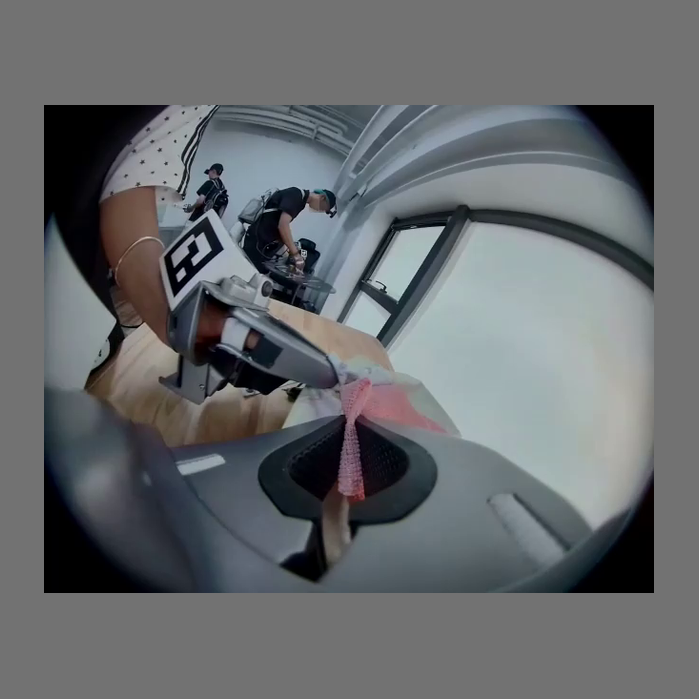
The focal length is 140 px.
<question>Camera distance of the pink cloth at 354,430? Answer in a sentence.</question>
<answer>I'd estimate 3.7 inches.</answer>
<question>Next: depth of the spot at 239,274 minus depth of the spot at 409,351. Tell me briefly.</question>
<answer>Looks like -32.6 inches.</answer>
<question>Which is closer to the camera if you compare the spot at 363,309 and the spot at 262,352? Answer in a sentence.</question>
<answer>The closer one is the spot at 262,352.</answer>
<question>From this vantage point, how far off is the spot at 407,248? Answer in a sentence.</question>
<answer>The camera is 44.6 inches from the spot at 407,248.</answer>
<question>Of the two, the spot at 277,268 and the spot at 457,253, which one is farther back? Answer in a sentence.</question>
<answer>The spot at 277,268 is further away.</answer>
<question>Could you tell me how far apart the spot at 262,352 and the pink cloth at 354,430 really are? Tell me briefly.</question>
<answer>~3.5 inches</answer>
